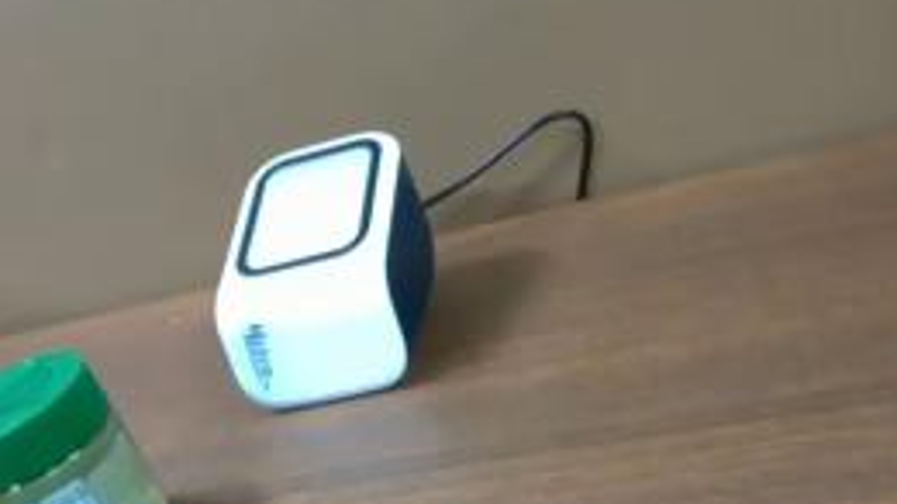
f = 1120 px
Query: If the photo is flipped horizontally, on which side of the green-lidded jar seen at (39, 457) would the white barcode scanner seen at (329, 253) appear: right or left? Answer in JSON.
Result: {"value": "left"}
Query: If the white barcode scanner seen at (329, 253) slides left in the image, does the sideways gap between it and the green-lidded jar seen at (39, 457) get smaller? Answer in JSON.
Result: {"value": "yes"}
